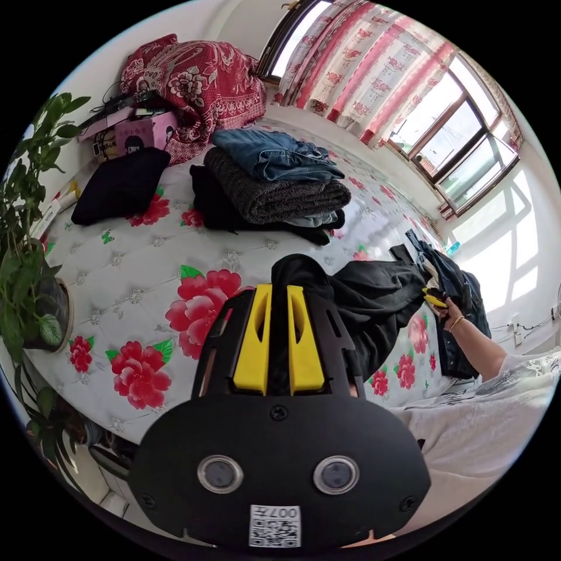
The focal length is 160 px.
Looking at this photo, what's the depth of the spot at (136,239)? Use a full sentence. The camera sees the spot at (136,239) at a depth of 33.0 cm.
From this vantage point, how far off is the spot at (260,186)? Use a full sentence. In camera coordinates, the spot at (260,186) has a depth of 31.4 cm.
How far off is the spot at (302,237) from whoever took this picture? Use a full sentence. Measured from the camera, the spot at (302,237) is 53.7 cm away.
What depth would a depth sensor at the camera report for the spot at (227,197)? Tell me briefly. The depth at the spot at (227,197) is 38.7 cm.
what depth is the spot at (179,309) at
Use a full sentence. Judging by eye, the spot at (179,309) is 31.7 cm from the camera.
